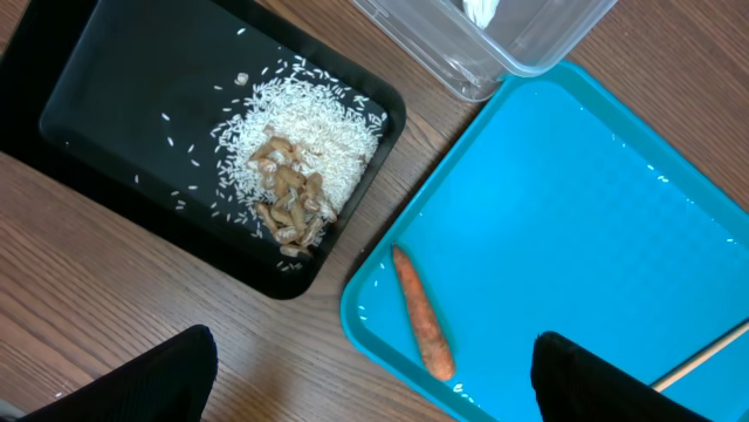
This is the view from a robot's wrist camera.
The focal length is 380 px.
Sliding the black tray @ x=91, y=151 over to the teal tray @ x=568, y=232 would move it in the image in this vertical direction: down.
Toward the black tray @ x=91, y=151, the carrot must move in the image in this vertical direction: up.
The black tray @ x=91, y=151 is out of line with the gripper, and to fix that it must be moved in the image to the right.
